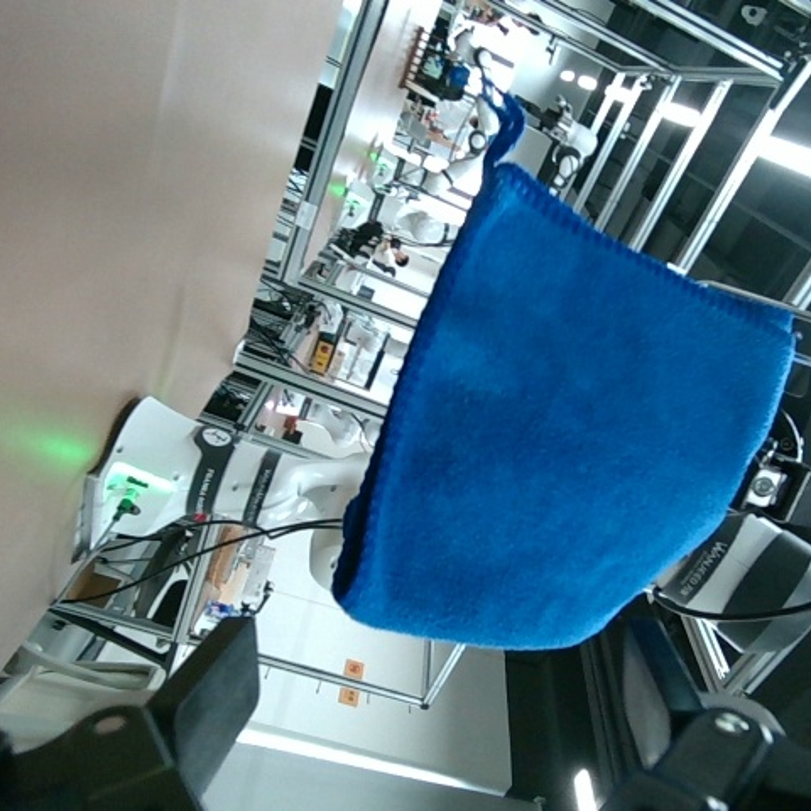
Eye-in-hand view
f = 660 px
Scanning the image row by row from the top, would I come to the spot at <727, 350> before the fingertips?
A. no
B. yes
B

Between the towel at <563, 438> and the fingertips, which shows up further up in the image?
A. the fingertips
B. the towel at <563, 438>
B

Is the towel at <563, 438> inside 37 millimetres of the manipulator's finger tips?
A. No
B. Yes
A

